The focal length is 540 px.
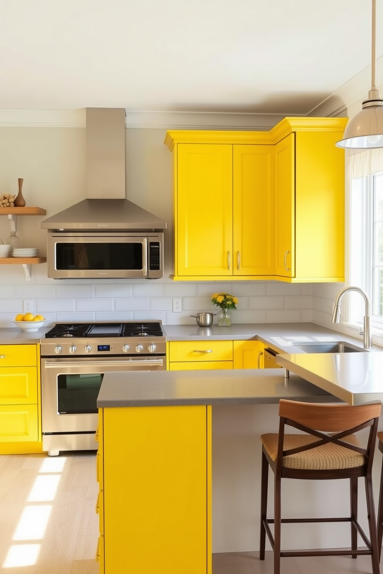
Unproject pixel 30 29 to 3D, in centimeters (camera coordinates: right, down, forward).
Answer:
(-82, -131, 276)

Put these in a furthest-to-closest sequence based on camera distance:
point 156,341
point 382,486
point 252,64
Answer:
point 156,341 → point 252,64 → point 382,486

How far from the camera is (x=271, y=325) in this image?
443 centimetres

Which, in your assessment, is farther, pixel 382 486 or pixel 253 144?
pixel 253 144

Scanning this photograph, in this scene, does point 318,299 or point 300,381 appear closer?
point 300,381

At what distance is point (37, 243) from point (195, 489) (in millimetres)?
2873

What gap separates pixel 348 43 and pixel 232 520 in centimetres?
252

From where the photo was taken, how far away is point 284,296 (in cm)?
460

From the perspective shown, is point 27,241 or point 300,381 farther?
point 27,241

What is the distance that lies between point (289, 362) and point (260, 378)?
0.19 metres

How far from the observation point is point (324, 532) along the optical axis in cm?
246

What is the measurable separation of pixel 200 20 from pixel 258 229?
1.80m

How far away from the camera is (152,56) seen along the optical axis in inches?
124

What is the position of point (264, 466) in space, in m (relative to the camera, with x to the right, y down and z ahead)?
(0.30, 0.75, 2.27)

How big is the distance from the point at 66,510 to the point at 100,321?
65.3 inches

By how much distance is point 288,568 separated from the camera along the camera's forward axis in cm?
236

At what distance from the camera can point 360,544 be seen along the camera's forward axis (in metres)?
2.45

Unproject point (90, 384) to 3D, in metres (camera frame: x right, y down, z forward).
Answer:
(-0.72, 0.69, 3.88)

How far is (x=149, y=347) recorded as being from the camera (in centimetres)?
387

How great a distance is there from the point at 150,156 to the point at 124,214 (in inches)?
25.9

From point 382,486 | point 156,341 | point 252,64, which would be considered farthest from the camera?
point 156,341

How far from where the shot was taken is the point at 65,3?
8.16 feet

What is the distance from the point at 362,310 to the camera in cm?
377
